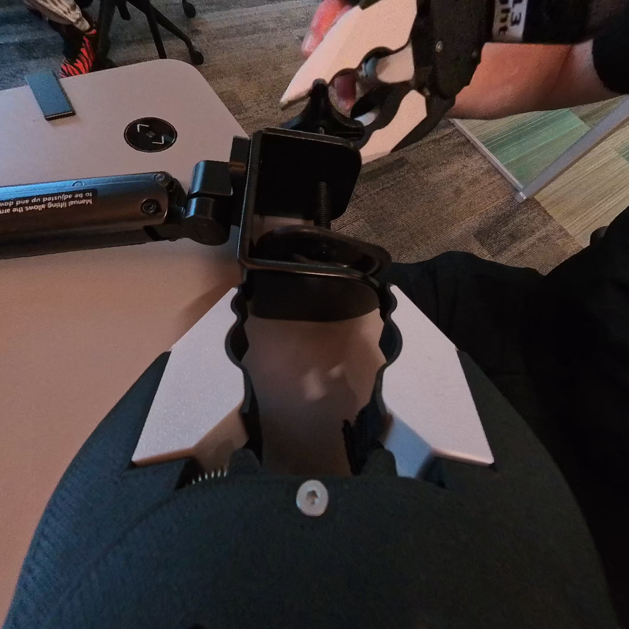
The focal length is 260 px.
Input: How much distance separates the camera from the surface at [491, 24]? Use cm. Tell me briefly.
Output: The camera is 18.9 cm from the surface at [491, 24].
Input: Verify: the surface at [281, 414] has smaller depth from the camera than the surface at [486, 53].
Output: Yep.
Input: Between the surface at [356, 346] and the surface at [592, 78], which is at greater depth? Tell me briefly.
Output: The surface at [592, 78], it's more distant.
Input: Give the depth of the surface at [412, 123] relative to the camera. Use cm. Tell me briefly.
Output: Roughly 20.5 cm.
